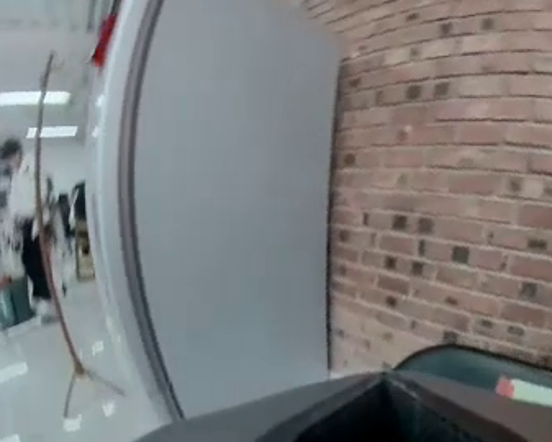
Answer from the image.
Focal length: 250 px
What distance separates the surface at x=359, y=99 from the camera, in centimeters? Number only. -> 68.7
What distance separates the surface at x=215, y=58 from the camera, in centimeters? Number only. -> 47.3
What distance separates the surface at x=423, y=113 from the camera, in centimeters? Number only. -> 53.0
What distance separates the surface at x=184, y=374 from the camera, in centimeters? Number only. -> 49.1
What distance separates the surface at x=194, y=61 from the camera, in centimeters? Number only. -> 45.2
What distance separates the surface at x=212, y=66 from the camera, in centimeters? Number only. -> 47.3
